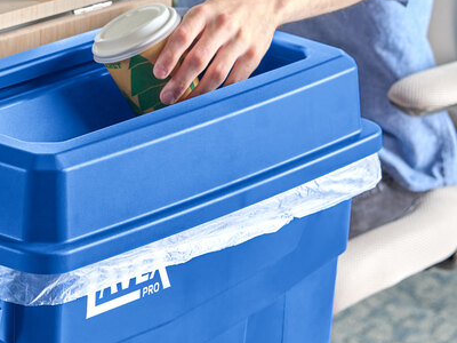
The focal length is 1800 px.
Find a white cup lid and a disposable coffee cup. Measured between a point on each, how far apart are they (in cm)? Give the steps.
White cup lid: at (134, 32), depth: about 180.5 cm
Disposable coffee cup: at (137, 53), depth: about 180.3 cm
Offset in the image plane: about 2.1 cm
Depth offset = 180.5 - 180.3 = 0.2 cm
Distance = sqrt(offset in the image plane^2 + depth offset^2) = sqrt(2.1^2 + 0.2^2) = 2.1 cm
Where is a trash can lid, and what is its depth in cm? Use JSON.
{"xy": [94, 154], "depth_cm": 166.7}
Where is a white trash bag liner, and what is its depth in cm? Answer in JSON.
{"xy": [131, 260], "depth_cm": 170.4}
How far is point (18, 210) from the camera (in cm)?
164.9
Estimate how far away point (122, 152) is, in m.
1.682
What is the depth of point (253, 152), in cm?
180.3
